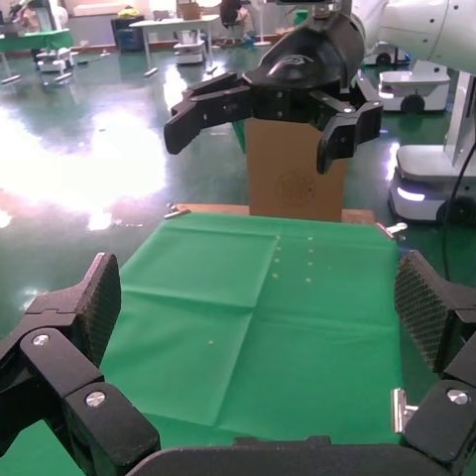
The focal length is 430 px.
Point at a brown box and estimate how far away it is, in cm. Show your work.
Location: (291, 192)
Endpoints: (248, 166), (345, 174)
Size in pixels = sqrt((345 - 248)^2 + (174 - 166)^2) = 97 px
Actual size ≈ 39.3 cm
Depth = focal length * actual size / size in pixels = 430 * 39.3 / 97 = 174.2 cm
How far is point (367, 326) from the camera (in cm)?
77.7
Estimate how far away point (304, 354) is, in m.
0.73
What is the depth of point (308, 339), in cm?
75.9
